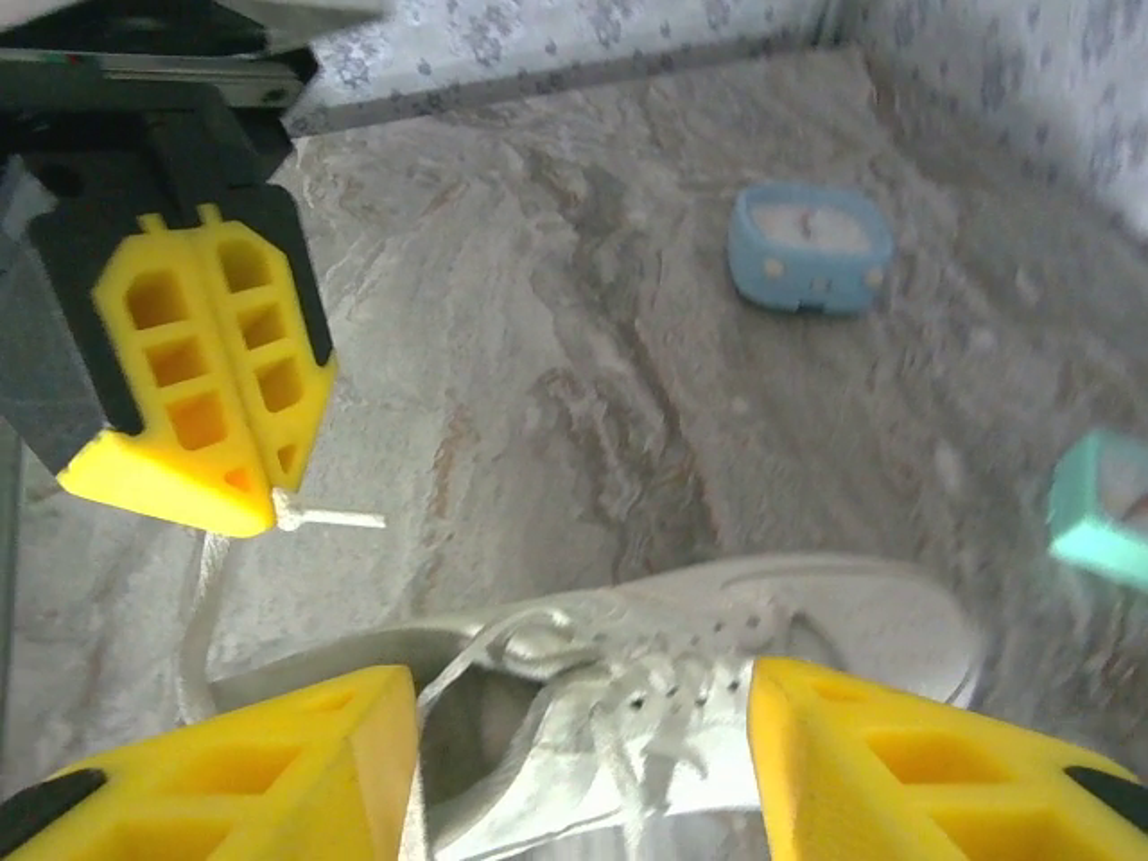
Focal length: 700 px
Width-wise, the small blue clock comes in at 0.096 meters.
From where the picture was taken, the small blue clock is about 0.404 meters away.
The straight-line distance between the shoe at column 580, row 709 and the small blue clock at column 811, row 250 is 0.310 meters.
